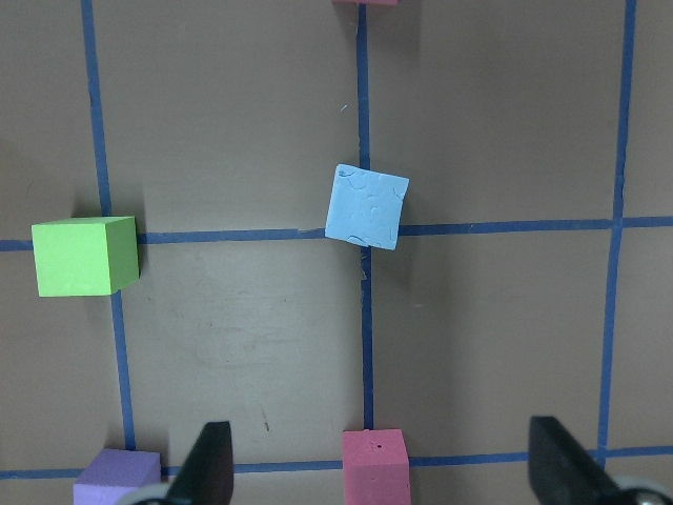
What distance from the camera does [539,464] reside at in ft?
0.42

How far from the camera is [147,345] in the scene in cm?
47.5

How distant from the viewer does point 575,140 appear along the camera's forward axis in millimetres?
446

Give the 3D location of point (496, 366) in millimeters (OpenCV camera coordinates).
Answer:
(150, 115, 488)

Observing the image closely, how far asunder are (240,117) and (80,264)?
7.13 inches

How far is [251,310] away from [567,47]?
37.1 cm

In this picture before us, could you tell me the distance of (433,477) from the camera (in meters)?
0.51

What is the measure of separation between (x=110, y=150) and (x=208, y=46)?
127 millimetres

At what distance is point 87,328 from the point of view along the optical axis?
1.542ft

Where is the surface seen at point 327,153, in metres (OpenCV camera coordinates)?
(-0.016, -0.088, 0.444)

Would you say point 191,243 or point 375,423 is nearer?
point 191,243

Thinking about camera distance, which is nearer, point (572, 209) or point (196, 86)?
point (196, 86)

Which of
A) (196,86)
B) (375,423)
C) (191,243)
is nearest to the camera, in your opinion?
(196,86)

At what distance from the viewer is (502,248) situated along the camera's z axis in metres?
0.46

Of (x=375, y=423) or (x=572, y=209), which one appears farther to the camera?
(x=375, y=423)

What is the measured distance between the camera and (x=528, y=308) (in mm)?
477

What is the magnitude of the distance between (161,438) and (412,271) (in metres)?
0.30

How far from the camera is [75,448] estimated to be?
0.49 metres

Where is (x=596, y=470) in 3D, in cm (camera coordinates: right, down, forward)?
(5.6, 4.9, 10.9)

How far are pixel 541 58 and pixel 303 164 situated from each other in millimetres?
229

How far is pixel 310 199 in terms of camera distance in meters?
0.45

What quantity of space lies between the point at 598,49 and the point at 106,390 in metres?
0.56

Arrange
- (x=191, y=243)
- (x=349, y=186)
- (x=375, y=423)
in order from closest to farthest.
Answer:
1. (x=349, y=186)
2. (x=191, y=243)
3. (x=375, y=423)
